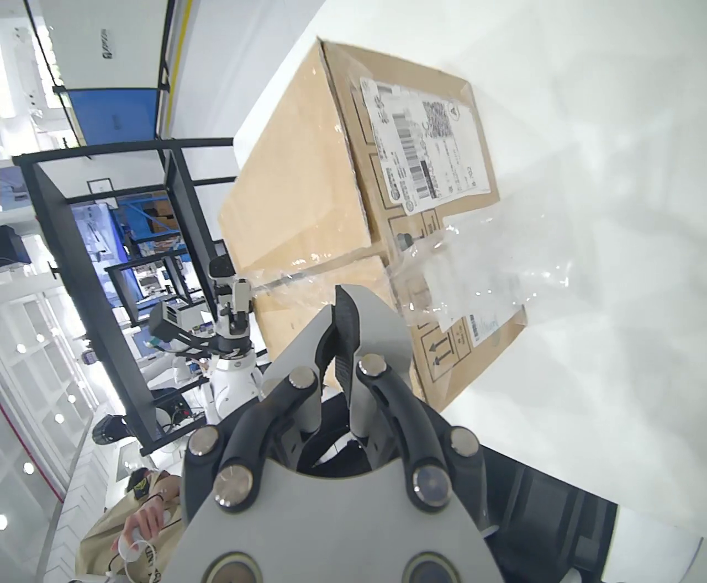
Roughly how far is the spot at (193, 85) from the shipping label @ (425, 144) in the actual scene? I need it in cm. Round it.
315 cm

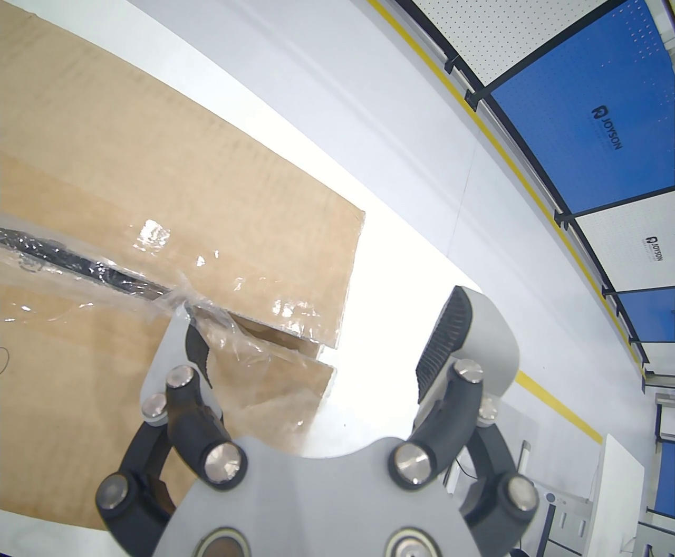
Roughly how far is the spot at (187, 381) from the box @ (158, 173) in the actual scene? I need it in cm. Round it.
12 cm

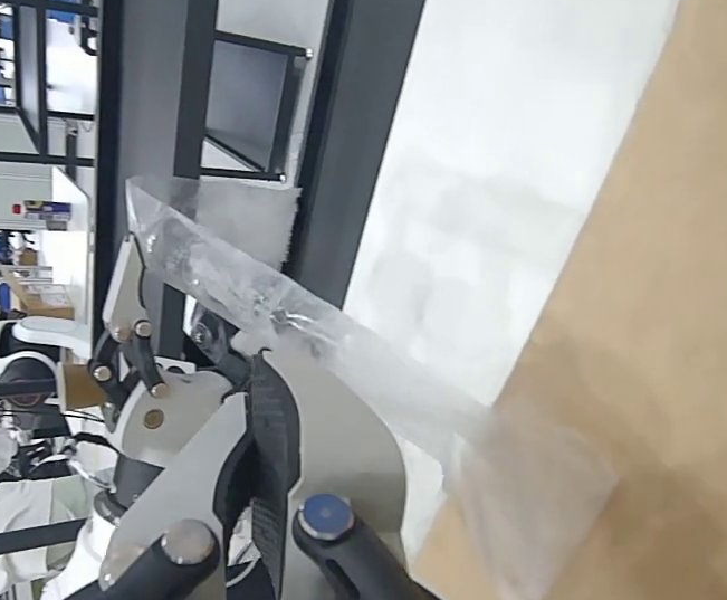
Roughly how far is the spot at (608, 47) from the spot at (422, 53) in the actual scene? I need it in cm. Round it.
14 cm

